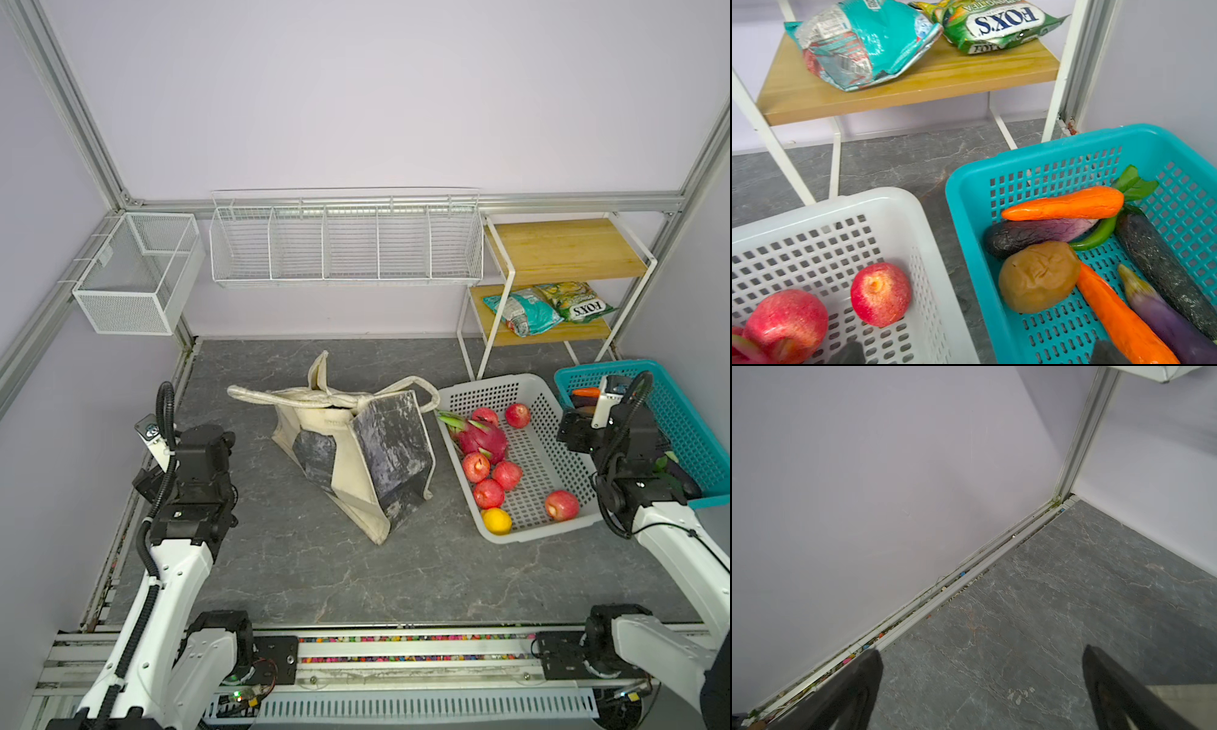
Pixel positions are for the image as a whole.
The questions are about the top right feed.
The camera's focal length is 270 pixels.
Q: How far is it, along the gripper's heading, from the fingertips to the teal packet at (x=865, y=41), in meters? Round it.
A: ~0.22 meters.
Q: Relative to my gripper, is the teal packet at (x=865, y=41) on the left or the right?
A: Left.
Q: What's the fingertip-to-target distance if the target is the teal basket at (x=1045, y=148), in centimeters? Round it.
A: ~23 centimeters.
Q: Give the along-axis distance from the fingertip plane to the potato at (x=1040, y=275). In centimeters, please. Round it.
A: ~13 centimeters.
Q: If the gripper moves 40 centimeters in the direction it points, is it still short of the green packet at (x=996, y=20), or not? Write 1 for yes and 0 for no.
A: 0
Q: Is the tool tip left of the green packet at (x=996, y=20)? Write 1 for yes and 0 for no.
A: 1
